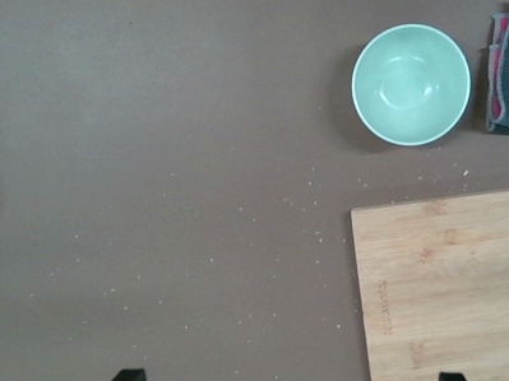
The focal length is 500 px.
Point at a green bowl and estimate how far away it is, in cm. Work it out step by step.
Pixel: (410, 75)
Endpoints: (411, 24), (411, 144)
Size in pixels = 144 - 24 = 120 px
Real size ~ 12.0 cm
Distance = focal length * real size / size in pixels = 500 * 12.0 / 120 = 50.0 cm
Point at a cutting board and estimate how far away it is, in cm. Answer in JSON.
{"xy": [458, 279], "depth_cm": 57.7}
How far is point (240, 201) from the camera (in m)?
0.576
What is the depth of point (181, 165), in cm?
56.9
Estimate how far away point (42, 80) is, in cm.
55.2
